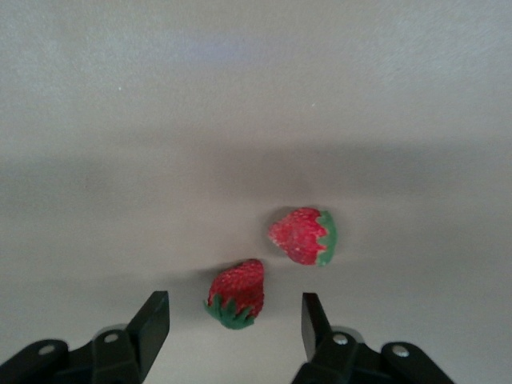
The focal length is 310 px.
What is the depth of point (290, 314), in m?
0.193
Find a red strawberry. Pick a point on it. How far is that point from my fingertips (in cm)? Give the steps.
Where the fingertips would meet: pixel (237, 305), depth ≈ 16.4 cm
Red strawberry: pixel (235, 298), depth ≈ 16.9 cm
Ahead = object depth - fingertip depth = 16.9 - 16.4 = 0.5 cm
Right of the fingertips ≈ -0.1 cm
Down from the fingertips ≈ -0.2 cm
Distance = √(ahead² + right² + down²) = √(0.5² + (-0.1)² + (-0.2)²) = 0.5 cm
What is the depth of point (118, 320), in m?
0.187
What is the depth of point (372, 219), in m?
0.179
